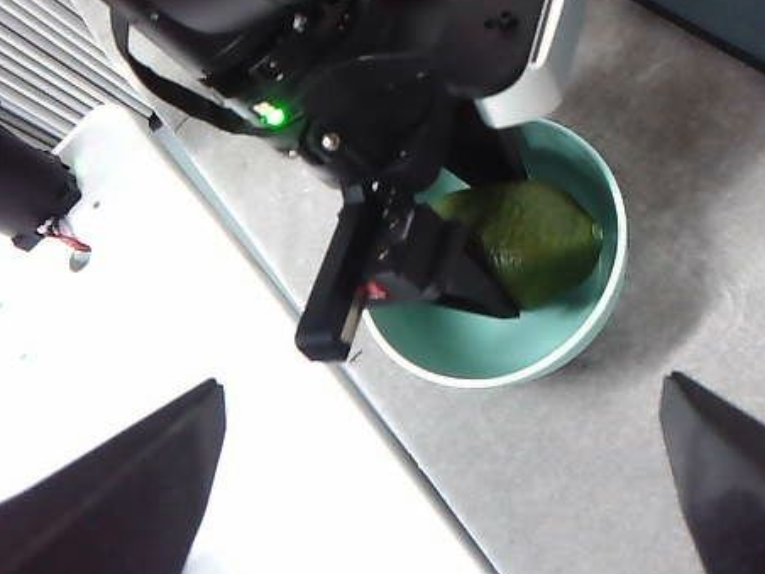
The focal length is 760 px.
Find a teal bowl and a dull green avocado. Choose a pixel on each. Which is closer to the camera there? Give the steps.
Teal bowl: pixel (457, 349), depth ~ 33.9 cm
Dull green avocado: pixel (540, 242), depth ~ 30.0 cm
Comparison: 30.0 < 33.9
Answer: dull green avocado
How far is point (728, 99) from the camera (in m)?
0.353
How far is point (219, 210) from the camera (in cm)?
47.0
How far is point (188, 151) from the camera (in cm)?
49.7
